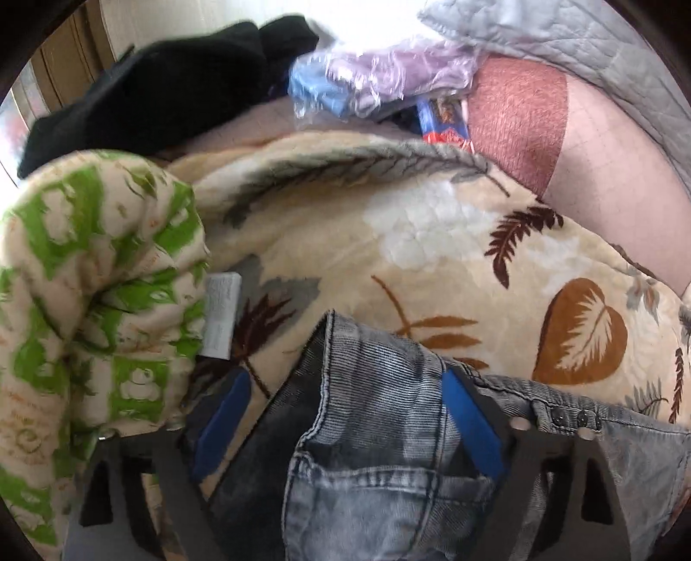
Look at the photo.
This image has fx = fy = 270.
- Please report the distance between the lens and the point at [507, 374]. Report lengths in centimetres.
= 16.0
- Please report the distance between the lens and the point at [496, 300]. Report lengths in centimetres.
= 18.7
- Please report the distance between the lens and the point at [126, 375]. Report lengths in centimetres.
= 10.3
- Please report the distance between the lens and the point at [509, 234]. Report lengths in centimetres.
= 21.4
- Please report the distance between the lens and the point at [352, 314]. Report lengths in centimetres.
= 17.1
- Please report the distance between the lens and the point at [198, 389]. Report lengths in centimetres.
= 14.6
